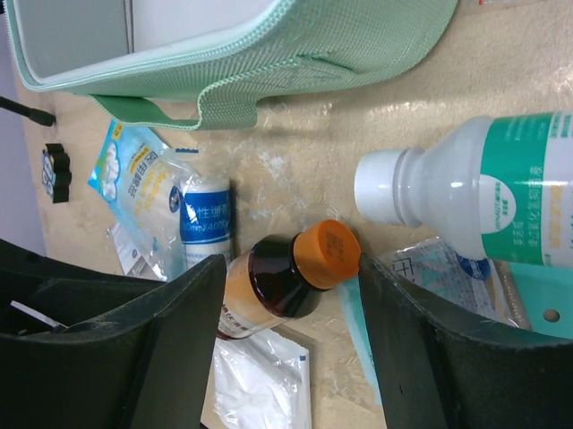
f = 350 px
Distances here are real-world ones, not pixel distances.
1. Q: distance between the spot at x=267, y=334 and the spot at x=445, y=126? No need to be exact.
About 16 centimeters.
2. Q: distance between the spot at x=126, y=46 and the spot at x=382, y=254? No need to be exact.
About 25 centimeters.
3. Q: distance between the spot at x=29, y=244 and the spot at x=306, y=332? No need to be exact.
About 65 centimeters.
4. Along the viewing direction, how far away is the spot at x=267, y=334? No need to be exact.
About 23 centimeters.
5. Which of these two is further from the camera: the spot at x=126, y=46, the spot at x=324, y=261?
The spot at x=126, y=46.
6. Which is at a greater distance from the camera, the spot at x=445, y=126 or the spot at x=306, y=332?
The spot at x=306, y=332.
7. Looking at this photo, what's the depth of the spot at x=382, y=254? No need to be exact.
About 17 centimeters.
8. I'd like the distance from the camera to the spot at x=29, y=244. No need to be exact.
About 64 centimeters.
